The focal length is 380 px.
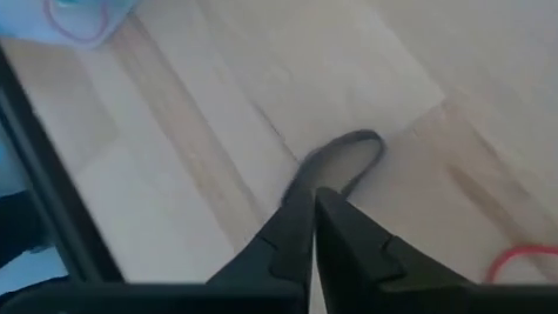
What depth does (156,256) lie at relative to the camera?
0.659 ft

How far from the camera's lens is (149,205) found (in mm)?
202

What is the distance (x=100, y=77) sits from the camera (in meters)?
0.21

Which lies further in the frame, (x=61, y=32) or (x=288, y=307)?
(x=61, y=32)

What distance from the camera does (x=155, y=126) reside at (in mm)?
200

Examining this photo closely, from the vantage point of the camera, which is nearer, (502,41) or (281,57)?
(502,41)

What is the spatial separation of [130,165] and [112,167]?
13 mm

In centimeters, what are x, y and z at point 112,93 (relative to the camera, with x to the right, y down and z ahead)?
(-9.2, -3.5, 20.9)

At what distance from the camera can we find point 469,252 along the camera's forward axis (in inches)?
5.91

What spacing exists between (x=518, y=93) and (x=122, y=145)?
188 mm

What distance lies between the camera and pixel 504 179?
5.72 inches

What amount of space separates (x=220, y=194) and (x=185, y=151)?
2.9 cm

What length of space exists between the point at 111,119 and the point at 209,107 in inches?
2.46

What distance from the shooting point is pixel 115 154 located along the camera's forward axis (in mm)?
209

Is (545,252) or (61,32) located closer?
(545,252)

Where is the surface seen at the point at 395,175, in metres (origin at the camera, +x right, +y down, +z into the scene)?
(0.048, 0.008, 0.159)

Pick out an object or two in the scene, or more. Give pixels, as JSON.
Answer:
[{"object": "dark band", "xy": [342, 154]}]

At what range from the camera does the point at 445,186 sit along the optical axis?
6.01 inches
